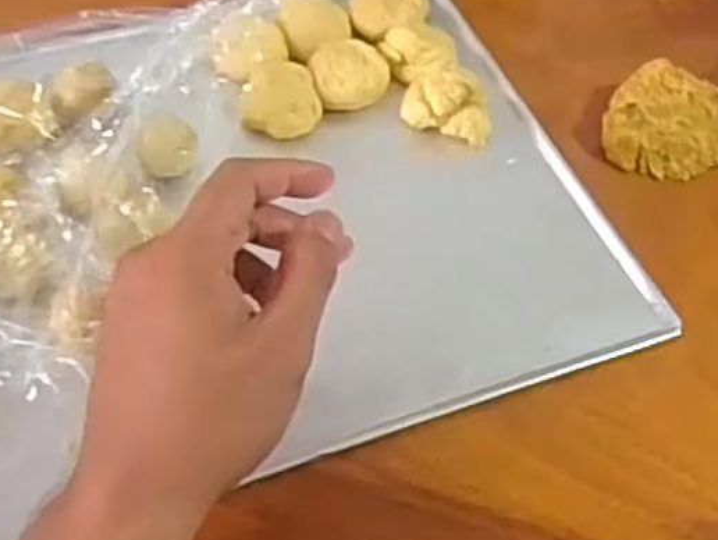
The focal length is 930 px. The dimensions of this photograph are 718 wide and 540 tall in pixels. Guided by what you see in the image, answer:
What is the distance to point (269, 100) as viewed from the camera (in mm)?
534

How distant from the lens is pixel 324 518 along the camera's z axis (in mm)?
398

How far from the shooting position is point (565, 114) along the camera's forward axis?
56.2 cm

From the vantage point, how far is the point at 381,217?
0.509 metres

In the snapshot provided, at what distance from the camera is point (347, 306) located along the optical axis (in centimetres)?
47.1

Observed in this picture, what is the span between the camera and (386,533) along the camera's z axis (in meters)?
0.395

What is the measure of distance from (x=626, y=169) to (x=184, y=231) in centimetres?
29.2

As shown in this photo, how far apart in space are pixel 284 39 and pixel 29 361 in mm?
262

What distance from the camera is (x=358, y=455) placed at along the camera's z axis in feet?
1.384

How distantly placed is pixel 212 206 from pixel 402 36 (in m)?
0.263

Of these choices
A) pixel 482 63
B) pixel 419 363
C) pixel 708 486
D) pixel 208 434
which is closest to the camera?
pixel 208 434

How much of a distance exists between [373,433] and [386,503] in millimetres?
37

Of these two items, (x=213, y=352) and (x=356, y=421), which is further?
(x=356, y=421)

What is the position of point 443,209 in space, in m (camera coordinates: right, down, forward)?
(0.047, -0.034, 0.515)

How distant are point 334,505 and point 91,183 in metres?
0.207

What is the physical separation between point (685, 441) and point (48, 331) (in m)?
0.290

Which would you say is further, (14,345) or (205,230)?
(14,345)

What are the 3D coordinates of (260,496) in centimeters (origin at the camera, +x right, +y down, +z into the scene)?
(-4.2, 9.7, 40.3)

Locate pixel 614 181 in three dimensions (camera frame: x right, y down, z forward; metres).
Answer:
(0.146, -0.051, 0.524)

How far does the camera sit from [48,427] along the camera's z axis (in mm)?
399

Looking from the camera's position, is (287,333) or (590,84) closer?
(287,333)

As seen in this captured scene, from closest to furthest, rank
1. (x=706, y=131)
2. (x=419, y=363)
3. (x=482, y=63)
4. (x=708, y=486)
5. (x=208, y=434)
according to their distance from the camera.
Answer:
(x=208, y=434), (x=708, y=486), (x=419, y=363), (x=706, y=131), (x=482, y=63)

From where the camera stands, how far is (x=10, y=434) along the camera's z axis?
15.75 inches
